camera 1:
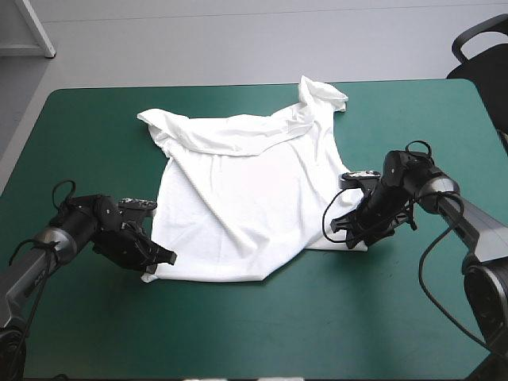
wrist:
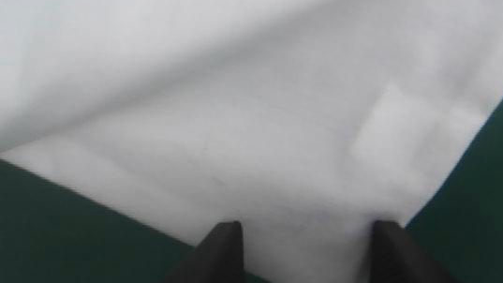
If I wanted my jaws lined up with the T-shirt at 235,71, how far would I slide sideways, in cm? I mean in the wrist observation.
1.8 cm left
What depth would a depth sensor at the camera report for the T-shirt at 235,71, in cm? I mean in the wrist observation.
12.5 cm
